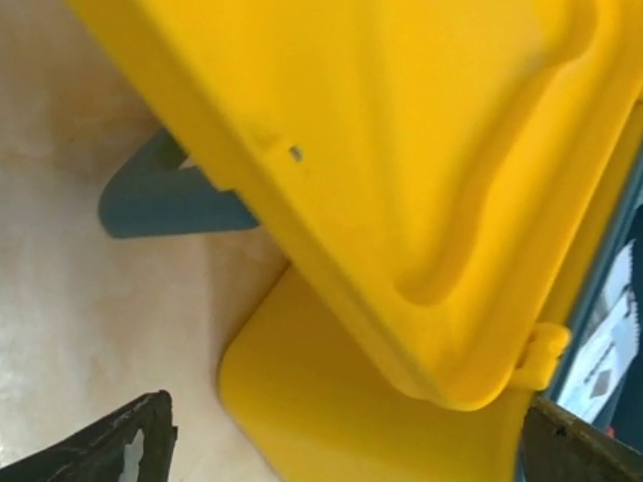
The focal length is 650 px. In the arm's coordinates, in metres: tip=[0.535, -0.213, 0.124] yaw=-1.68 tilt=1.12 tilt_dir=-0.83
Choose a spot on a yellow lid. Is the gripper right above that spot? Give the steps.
Yellow lid: at (399, 103)
Going straight down, the gripper lands at: (94, 367)
Gap right in the picture: about 0.043 m
Gap up in the picture: about 0.078 m
Picture right, in the arm's axes = (cos(yaw), sin(yaw)) = (cos(-1.68), sin(-1.68)) = (-0.109, -0.994)
Picture up, in the arm's axes = (-sin(yaw), cos(yaw)) = (0.994, -0.109)
Move = gap right * picture right + gap up * picture up = 0.043 * (-0.109, -0.994) + 0.078 * (0.994, -0.109) = (0.073, -0.051) m
Goal = tip + move = (0.535, -0.213) + (0.073, -0.051) = (0.608, -0.264) m
Distance to move = sqrt(0.073^2 + (-0.051)^2) = 0.089 m
Lined up (within 0.02 m)? 0.089 >= 0.02, so no
